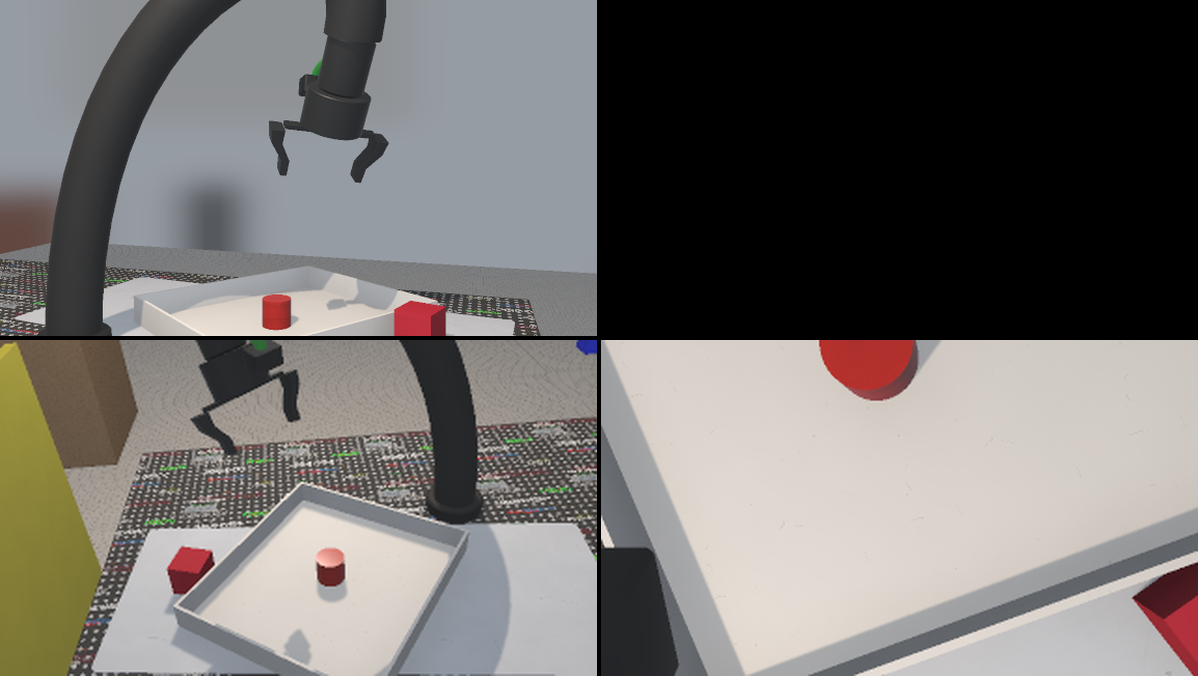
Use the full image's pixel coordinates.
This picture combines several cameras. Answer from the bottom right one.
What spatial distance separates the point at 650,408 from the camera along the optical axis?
0.319 metres

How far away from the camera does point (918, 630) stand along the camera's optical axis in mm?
312

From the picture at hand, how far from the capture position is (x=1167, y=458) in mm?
298

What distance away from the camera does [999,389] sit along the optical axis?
11.95 inches

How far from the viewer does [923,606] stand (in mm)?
312

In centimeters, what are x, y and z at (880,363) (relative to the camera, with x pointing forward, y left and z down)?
(27.0, 0.8, -6.0)

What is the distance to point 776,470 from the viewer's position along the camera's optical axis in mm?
315

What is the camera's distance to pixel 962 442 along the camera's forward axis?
306 mm

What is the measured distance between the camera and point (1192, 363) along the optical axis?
0.295 meters

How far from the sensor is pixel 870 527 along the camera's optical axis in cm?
31.2
